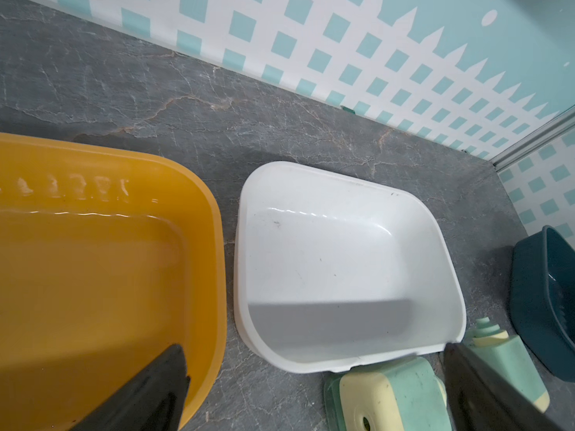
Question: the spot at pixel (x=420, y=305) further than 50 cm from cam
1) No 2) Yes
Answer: 1

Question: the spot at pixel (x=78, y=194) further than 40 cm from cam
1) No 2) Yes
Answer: 1

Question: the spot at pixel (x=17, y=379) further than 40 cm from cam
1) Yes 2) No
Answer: 2

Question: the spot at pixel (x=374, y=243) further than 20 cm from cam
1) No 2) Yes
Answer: 2

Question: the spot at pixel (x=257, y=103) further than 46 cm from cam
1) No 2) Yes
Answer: 1

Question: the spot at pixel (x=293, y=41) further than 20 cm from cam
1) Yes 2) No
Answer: 1

